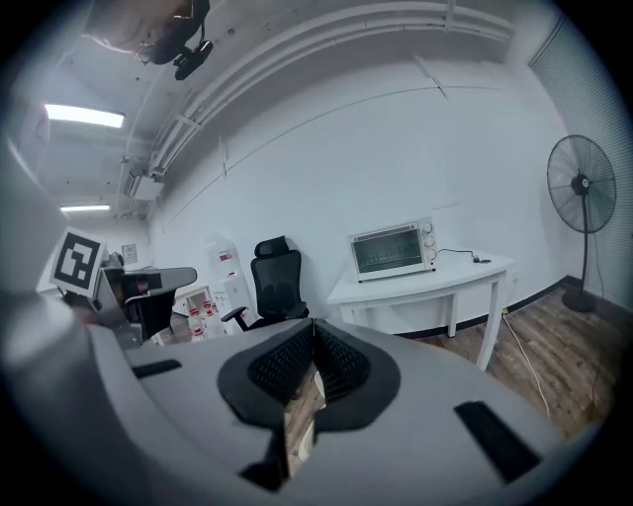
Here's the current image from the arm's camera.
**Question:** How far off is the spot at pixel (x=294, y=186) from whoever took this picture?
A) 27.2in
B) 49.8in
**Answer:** B

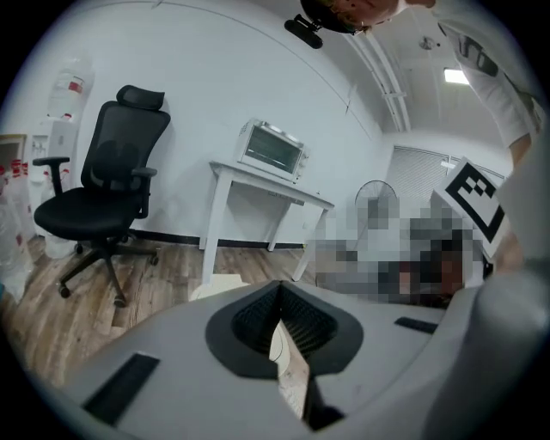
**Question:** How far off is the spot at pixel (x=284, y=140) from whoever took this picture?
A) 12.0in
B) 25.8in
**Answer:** B

